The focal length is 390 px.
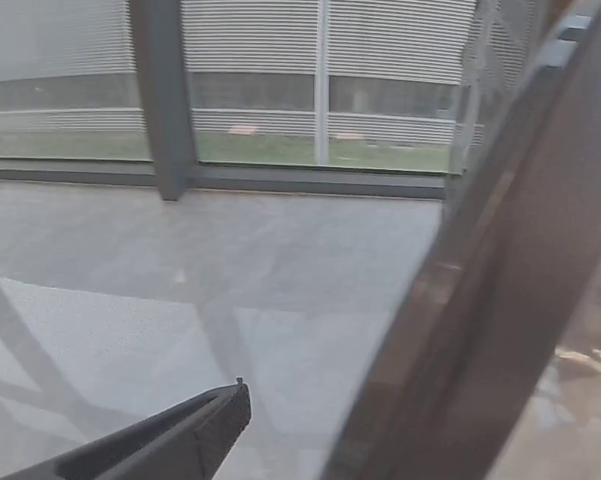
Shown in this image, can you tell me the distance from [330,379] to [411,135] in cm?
78.1

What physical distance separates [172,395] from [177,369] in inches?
2.36

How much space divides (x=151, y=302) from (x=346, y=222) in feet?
1.83

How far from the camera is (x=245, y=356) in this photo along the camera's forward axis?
81.0 cm

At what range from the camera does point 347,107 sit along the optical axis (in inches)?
45.09

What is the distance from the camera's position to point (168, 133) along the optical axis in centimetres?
116.2

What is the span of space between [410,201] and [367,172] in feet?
0.57

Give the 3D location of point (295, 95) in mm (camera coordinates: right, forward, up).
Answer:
(-28, 1153, 431)

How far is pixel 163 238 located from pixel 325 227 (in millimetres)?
459

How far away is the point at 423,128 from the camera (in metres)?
1.14

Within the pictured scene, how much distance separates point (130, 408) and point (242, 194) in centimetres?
73.8

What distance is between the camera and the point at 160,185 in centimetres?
125.1

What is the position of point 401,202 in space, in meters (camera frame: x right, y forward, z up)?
(0.315, 1.202, 0.118)

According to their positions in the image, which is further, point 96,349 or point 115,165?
point 115,165

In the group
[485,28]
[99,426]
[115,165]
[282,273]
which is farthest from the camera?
[115,165]

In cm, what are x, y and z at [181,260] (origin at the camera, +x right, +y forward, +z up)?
(-31.2, 105.1, -5.6)

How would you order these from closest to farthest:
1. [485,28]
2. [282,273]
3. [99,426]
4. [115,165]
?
[485,28]
[99,426]
[282,273]
[115,165]

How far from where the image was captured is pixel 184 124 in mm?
1229

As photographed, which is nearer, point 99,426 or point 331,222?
point 99,426

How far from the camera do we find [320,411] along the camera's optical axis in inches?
27.44

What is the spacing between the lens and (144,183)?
134.7cm

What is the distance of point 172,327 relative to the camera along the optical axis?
0.88m
